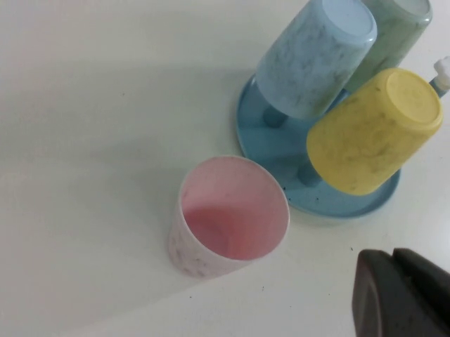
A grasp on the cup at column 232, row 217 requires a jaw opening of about 8 centimetres.
